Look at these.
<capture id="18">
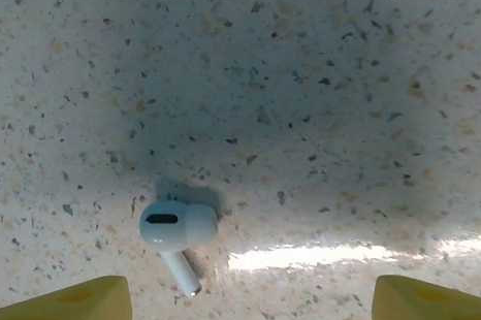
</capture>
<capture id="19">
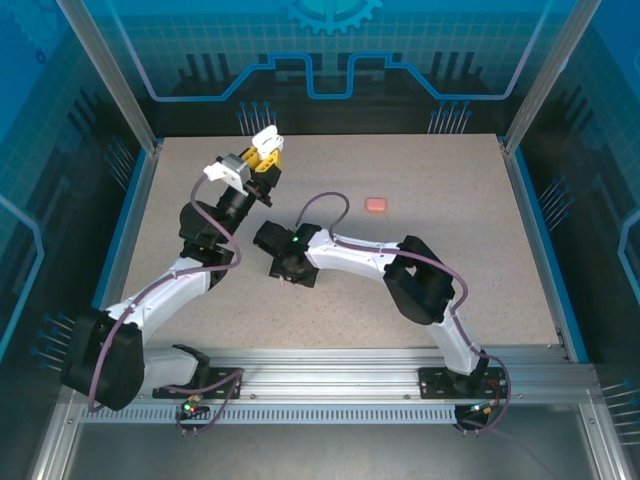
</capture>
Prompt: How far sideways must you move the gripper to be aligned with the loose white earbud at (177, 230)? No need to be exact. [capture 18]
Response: 21 mm to the left

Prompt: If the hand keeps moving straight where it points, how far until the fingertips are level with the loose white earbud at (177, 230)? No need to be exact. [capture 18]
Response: Around 23 mm

